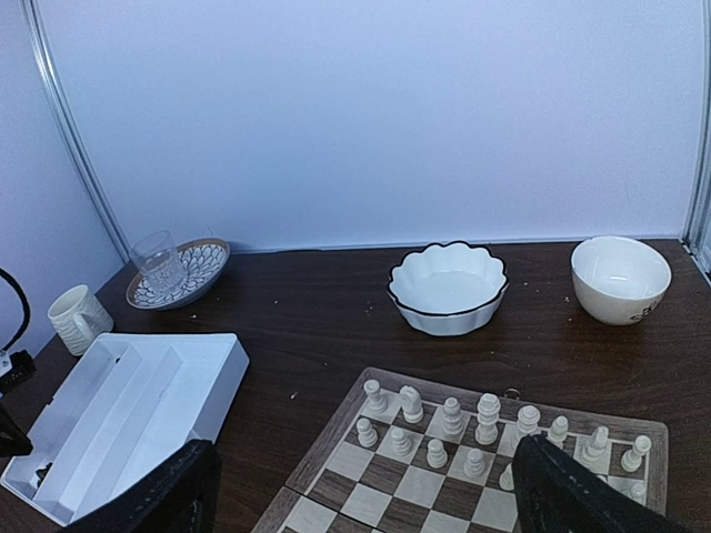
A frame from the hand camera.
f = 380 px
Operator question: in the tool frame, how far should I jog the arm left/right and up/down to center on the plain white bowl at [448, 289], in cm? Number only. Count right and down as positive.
[10.5, 12.6]
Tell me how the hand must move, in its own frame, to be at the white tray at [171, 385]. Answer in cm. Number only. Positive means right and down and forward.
[-23.4, 21.1, 24.7]
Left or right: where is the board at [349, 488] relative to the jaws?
left
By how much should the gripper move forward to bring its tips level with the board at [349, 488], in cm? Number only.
10.2
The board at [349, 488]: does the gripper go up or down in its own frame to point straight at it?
down
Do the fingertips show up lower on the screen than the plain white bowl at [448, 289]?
yes
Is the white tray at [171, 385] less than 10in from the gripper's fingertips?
no
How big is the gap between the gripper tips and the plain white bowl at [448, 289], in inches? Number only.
15.1
